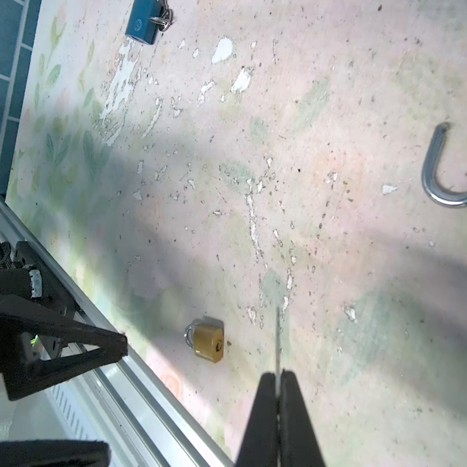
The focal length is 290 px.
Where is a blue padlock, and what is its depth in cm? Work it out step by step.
Pixel: (151, 15)
Endpoints: (134, 0), (170, 10)
Size in the image = √((170 - 134)² + (10 - 0)²) = 37 px
Physical size ≈ 3.7 cm
Distance = focal length × physical size / size in the image = 290 × 3.7 / 37 = 29.0 cm
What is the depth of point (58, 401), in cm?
33.2
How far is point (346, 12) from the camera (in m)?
0.17
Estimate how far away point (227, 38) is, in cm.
22.0
